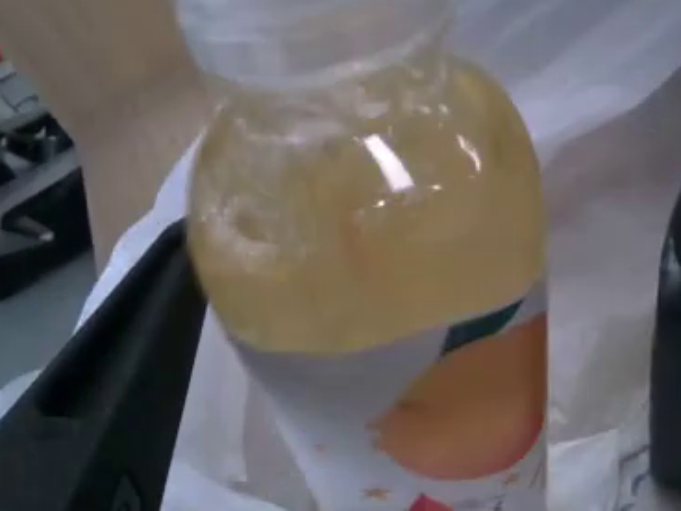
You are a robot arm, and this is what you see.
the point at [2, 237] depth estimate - 149.0 cm.
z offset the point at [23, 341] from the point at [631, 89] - 120.4 cm.
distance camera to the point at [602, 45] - 22.3 cm.
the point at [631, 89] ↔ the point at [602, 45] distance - 2.1 cm.
